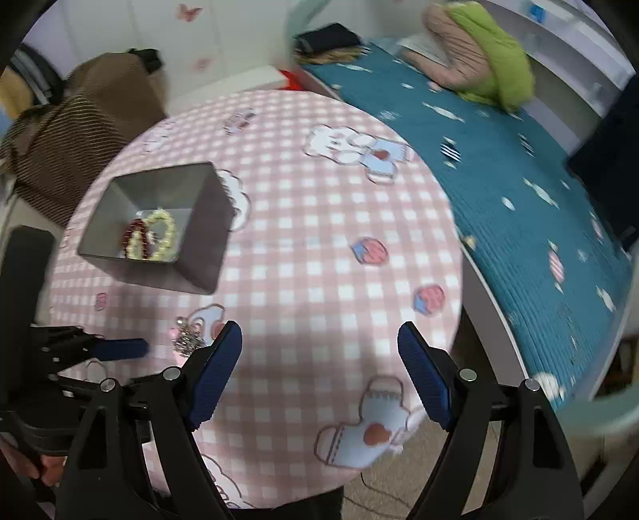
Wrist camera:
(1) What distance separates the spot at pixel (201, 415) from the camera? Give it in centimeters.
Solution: 6.3cm or so.
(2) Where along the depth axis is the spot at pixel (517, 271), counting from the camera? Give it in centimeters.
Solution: The spot at pixel (517, 271) sits about 48.0cm away.
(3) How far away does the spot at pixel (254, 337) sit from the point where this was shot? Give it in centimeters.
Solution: Its depth is about 18.5cm.
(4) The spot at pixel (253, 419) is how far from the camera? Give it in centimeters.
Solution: The spot at pixel (253, 419) sits about 15.7cm away.
